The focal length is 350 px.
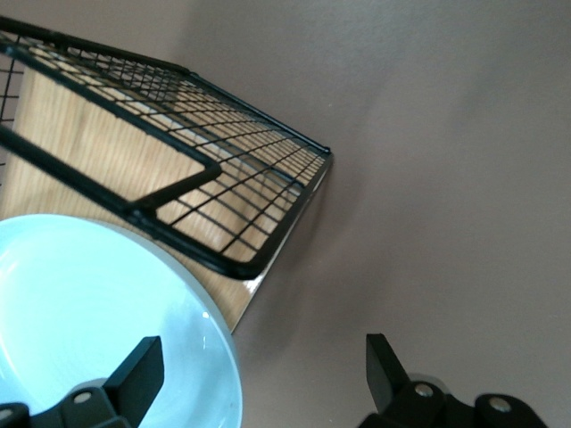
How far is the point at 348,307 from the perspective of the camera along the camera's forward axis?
349mm

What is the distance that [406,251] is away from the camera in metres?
0.32

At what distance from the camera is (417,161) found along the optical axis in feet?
0.97

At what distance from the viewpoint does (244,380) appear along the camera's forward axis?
404mm

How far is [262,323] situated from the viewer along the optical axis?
375 mm

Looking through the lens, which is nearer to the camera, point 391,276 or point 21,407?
point 21,407

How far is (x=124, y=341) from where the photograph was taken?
198 millimetres

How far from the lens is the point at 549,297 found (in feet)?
1.01

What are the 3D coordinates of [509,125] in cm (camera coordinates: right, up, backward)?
(17.8, 7.2, -27.4)

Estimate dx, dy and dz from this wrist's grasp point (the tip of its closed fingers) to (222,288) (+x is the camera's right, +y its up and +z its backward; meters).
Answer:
(-0.023, 0.021, -0.017)

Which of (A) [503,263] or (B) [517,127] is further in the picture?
(A) [503,263]

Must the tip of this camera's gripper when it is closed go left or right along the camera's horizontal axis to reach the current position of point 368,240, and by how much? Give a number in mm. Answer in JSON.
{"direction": "right", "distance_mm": 87}

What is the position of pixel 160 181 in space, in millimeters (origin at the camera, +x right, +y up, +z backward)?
(-63, 17, -171)

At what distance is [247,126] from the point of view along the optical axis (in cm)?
24.4

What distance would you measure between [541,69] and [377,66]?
121 millimetres

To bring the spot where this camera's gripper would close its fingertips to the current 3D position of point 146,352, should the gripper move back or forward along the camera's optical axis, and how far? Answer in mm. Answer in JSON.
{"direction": "back", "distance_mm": 31}

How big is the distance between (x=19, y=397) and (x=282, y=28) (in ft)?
1.09

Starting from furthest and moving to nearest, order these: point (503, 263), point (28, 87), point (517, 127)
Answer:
point (503, 263), point (517, 127), point (28, 87)

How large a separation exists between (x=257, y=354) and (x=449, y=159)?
284 mm

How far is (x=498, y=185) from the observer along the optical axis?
28.9 cm

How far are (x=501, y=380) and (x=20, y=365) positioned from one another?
1.342 ft

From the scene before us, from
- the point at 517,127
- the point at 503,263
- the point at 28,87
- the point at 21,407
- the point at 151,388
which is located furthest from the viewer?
the point at 503,263

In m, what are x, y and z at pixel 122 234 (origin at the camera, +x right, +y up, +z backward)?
(-0.078, -0.009, -0.163)

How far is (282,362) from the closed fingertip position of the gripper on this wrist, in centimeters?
24.5

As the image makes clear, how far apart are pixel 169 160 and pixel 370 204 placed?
200mm

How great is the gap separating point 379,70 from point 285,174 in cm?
16.5
